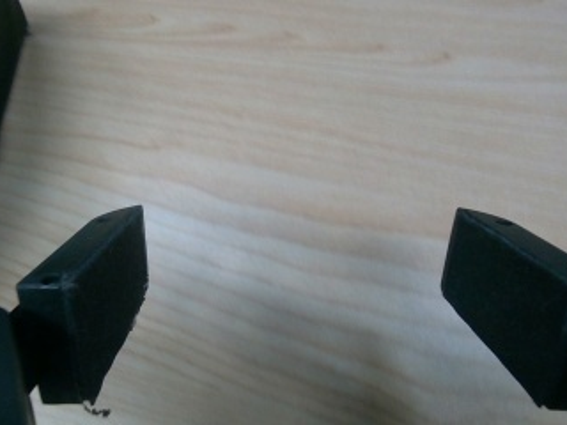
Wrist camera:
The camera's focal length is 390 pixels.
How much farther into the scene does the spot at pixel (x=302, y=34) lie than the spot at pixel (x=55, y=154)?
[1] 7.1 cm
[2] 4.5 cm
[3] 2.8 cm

2

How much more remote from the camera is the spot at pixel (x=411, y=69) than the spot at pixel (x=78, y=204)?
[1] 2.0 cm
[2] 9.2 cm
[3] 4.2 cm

3

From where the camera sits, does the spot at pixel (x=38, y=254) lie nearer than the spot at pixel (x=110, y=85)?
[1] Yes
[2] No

1

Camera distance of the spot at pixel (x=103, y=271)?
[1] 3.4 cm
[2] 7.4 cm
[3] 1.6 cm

2

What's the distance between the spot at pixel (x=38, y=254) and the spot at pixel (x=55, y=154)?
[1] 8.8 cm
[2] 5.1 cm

2

